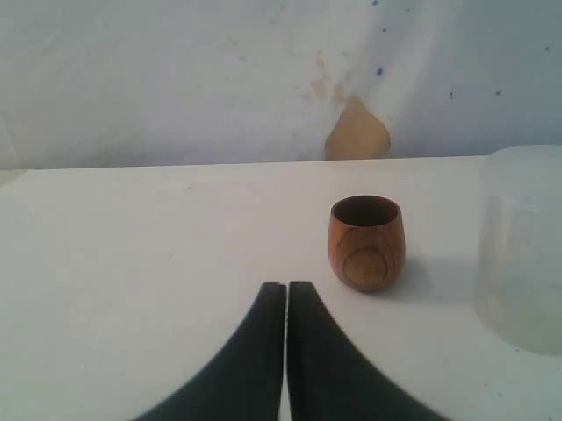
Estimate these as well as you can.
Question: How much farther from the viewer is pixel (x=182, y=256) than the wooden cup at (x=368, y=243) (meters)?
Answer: about 0.121 metres

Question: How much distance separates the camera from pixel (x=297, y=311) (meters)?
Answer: about 0.097 metres

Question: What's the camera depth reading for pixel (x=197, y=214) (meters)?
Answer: about 0.607 metres

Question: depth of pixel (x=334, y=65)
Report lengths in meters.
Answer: about 0.710 metres

